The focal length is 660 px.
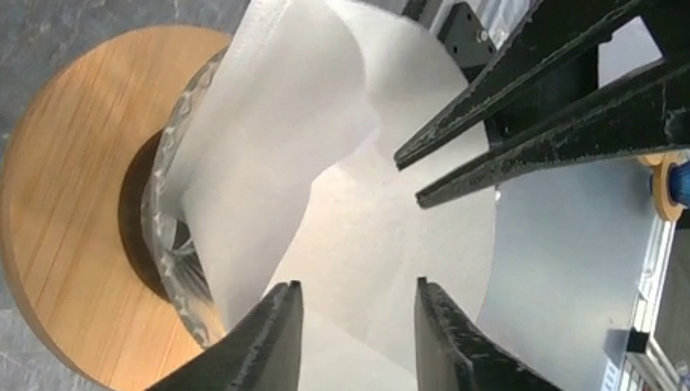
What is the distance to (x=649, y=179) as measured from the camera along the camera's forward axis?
882mm

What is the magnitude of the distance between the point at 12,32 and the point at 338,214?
21.8cm

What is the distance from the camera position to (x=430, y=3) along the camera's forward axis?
551 millimetres

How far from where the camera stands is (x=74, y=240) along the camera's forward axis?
0.594 ft

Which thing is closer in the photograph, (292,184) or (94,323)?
(292,184)

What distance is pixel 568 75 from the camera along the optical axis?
0.153 metres

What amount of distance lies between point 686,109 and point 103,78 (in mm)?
151

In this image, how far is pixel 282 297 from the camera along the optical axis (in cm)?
12.8

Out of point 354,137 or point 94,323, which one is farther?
point 94,323

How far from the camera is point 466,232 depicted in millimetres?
197

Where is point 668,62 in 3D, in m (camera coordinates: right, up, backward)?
(0.062, 0.026, -0.124)

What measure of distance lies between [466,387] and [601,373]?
2.474 ft

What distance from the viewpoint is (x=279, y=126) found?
0.489ft

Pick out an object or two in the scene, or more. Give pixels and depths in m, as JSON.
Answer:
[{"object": "filter", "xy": [363, 228], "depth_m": 0.185}, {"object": "collar", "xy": [68, 228], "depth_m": 0.180}]

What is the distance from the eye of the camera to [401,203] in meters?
0.187

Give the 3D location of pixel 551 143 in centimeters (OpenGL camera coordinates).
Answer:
(4.7, 1.2, -14.9)

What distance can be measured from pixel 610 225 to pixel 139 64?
708 mm

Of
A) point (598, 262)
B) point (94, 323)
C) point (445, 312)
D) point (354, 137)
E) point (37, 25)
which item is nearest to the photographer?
point (445, 312)
